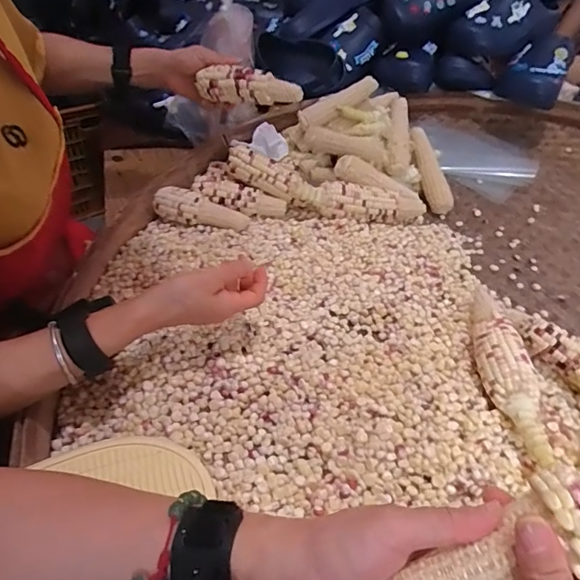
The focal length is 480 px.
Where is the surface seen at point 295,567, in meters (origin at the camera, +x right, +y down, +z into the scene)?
(0.003, 0.153, 0.261)

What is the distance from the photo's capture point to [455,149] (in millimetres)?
921

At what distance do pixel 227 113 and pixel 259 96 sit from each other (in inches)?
8.12

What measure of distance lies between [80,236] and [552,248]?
0.716 meters

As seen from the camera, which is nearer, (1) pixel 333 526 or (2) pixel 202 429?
(1) pixel 333 526

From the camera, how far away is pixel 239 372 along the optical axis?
0.495m

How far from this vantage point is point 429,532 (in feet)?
0.837

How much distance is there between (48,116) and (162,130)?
427mm

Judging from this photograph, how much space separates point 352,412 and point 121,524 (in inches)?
9.88

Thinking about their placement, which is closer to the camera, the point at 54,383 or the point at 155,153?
the point at 54,383

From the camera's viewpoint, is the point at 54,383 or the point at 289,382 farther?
the point at 289,382

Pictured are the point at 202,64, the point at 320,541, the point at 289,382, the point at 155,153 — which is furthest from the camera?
the point at 155,153

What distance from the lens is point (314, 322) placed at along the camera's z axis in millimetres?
560

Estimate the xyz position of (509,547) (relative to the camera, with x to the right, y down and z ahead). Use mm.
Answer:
(113, 132, 244)

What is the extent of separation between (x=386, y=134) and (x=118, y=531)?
672 mm

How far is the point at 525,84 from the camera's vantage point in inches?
35.37

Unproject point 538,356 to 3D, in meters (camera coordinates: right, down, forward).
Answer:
(0.277, 0.074, 0.529)

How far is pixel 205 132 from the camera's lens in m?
0.898

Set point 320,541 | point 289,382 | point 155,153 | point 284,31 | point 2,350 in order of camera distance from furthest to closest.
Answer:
point 284,31, point 155,153, point 289,382, point 2,350, point 320,541

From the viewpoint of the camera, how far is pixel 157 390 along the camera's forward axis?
1.561 ft

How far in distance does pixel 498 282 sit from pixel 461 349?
0.169m

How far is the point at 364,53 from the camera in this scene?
0.959m

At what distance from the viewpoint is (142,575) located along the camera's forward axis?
0.882 ft
